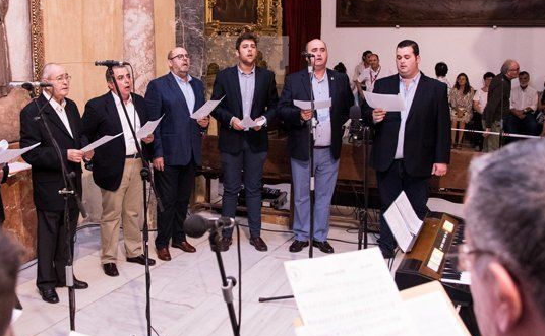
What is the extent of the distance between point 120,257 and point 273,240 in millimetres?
1575

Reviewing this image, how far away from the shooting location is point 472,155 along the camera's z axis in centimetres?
680

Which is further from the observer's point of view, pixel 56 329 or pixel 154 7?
pixel 154 7

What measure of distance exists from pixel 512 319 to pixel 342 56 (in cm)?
1363

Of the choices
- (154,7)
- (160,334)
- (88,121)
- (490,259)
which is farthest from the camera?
(154,7)

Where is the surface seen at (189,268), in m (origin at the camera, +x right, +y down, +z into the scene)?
(-0.75, 0.91, 5.82)

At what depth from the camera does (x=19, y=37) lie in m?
5.76

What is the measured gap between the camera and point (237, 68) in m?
6.25

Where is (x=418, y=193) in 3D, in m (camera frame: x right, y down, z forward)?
(1.25, 0.22, 5.70)

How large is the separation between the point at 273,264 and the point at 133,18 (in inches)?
116

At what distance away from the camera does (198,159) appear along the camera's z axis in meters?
6.14

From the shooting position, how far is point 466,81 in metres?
11.8

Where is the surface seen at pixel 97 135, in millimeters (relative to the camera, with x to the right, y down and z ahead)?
(-1523, -282, 5503)

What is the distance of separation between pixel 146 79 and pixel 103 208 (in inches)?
68.7

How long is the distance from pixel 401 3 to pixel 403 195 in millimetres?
11234

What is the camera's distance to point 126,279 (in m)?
5.51

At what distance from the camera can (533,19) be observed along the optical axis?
12830 millimetres

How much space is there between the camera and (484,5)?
13216 mm

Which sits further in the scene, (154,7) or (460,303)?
(154,7)

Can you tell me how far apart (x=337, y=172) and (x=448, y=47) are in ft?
26.8

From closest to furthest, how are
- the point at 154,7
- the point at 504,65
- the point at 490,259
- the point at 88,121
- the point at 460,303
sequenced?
the point at 490,259 < the point at 460,303 < the point at 88,121 < the point at 154,7 < the point at 504,65

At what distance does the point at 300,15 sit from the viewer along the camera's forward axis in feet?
42.4

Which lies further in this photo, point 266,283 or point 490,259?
point 266,283
